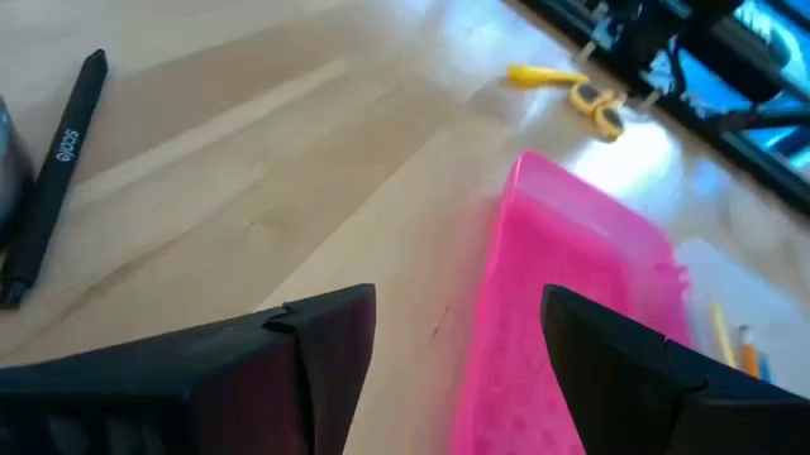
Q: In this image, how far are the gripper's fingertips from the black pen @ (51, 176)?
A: I estimate 173 mm.
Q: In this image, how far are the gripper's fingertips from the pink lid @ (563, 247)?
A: I estimate 202 mm.
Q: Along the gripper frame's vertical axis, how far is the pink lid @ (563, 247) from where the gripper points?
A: The gripper should go 52 mm down.
